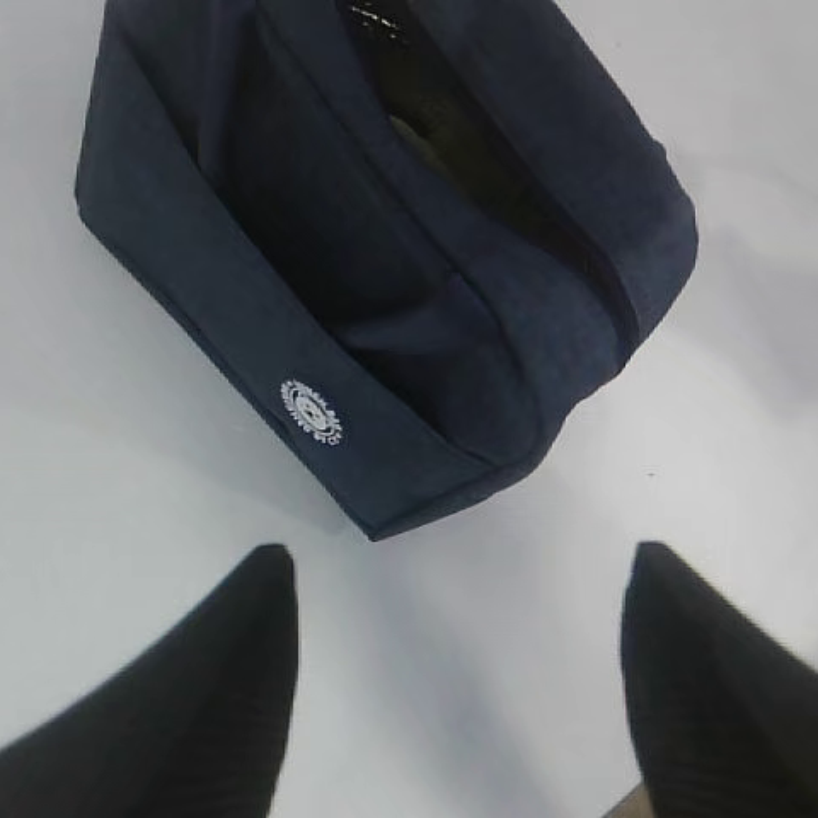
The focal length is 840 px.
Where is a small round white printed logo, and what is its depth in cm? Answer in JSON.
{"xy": [311, 414], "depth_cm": 35.2}
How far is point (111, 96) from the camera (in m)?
0.324
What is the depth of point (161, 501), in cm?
38.7
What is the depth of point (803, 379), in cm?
54.3
